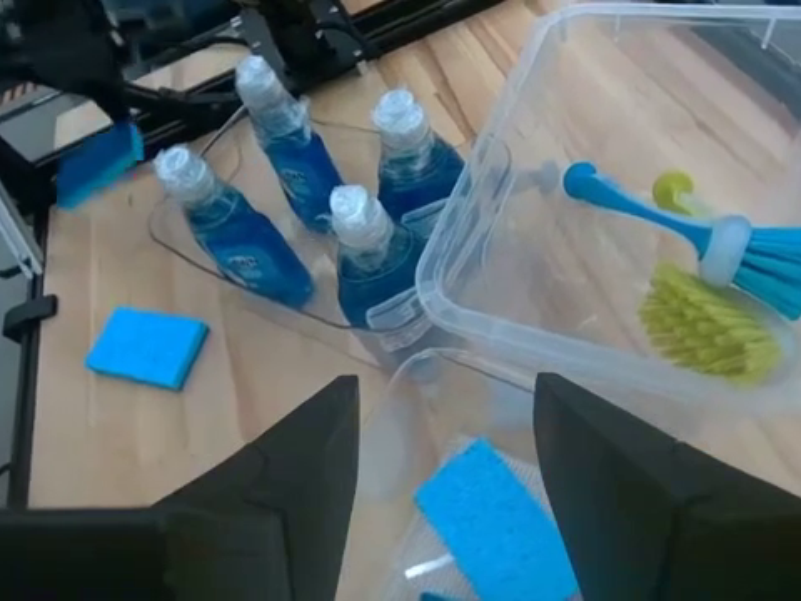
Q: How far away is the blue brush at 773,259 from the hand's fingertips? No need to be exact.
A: 190 mm
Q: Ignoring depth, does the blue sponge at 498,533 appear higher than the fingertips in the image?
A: No
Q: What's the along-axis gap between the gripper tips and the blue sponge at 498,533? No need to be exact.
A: 164 mm
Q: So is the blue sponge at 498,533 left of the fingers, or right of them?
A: Right
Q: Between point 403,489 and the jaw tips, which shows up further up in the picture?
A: The jaw tips
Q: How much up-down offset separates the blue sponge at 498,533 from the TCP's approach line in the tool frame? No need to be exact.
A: 191 mm down
